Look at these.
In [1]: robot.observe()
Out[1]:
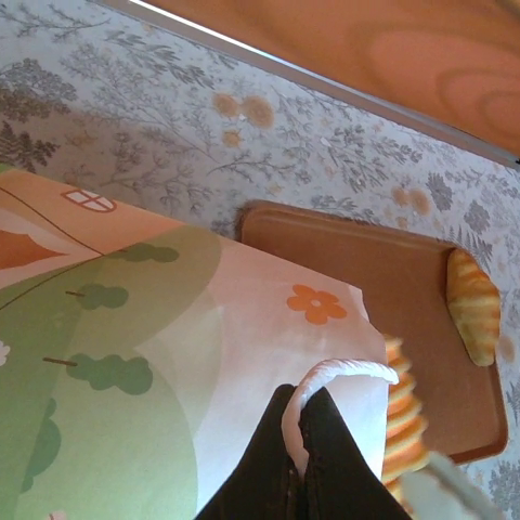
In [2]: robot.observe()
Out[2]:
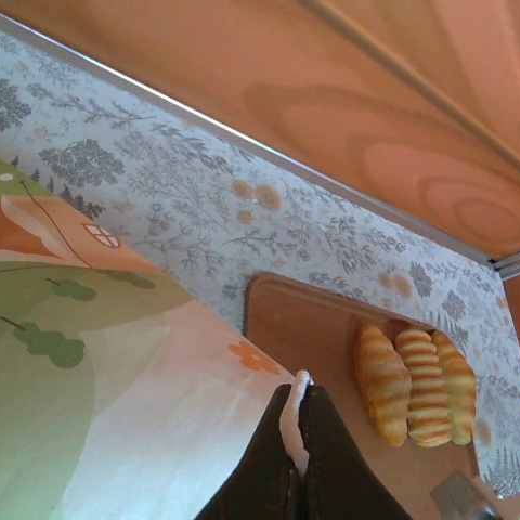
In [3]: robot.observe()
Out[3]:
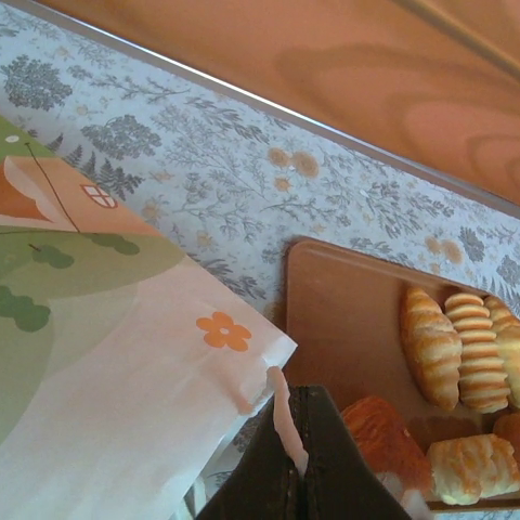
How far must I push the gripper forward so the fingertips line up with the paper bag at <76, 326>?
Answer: Measured along the approach axis, the fingertips are short of the paper bag at <76, 326> by 11.4 centimeters.
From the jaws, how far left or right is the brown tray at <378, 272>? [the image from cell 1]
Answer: Laterally, the brown tray at <378, 272> lies away from the gripper tips by 9.6 centimeters right.
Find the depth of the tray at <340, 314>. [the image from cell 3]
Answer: The distance from the camera to the tray at <340, 314> is 46.7 centimeters.
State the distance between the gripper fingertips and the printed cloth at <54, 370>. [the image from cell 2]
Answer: The gap between the jaw tips and the printed cloth at <54, 370> is about 19.3 centimeters.
